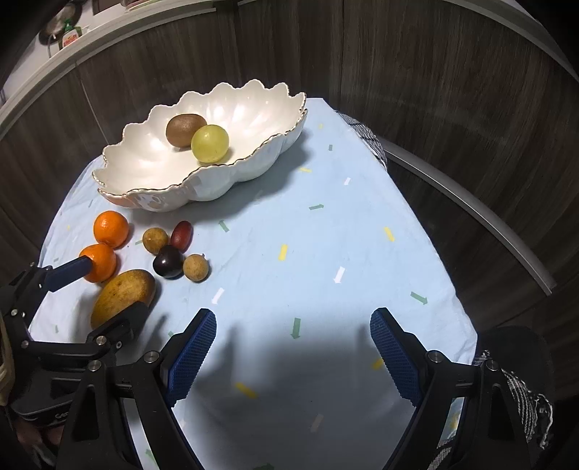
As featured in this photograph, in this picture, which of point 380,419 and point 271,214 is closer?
point 380,419

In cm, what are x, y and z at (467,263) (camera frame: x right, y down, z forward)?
(36.8, 3.0, 36.3)

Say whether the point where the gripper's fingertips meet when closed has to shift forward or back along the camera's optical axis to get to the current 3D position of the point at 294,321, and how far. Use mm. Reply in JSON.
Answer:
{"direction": "forward", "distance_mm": 22}

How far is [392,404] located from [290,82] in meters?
0.598

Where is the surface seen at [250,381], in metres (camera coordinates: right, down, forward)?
(-0.028, 0.088, 0.127)

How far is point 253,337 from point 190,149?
27.3 centimetres

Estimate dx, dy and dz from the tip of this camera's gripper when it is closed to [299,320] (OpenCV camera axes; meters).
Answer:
(0.004, 0.014, 0.022)

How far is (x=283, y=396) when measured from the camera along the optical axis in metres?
0.121

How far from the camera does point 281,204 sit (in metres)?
0.214

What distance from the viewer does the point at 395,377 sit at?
0.076m

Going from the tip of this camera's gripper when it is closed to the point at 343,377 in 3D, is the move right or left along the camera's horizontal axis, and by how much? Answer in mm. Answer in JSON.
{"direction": "right", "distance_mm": 32}

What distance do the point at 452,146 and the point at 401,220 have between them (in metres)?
0.224

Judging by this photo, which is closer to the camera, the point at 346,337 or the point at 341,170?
the point at 346,337

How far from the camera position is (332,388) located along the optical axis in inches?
4.82

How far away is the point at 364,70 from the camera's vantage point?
11.27 inches

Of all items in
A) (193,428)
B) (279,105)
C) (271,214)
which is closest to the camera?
(193,428)

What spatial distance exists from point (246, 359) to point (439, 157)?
1.312ft

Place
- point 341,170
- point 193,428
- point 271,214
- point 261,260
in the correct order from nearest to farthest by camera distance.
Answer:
point 193,428 → point 261,260 → point 271,214 → point 341,170

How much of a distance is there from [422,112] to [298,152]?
0.751 feet

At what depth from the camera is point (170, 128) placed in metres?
0.248

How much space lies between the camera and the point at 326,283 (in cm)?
16.5

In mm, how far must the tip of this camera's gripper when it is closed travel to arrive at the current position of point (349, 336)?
46

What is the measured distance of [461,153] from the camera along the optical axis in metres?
0.258

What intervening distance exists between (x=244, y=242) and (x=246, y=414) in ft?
0.455

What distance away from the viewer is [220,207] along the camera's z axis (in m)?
0.217

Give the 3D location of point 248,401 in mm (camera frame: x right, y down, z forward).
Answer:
(-29, 100, 119)

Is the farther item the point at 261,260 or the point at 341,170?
the point at 341,170
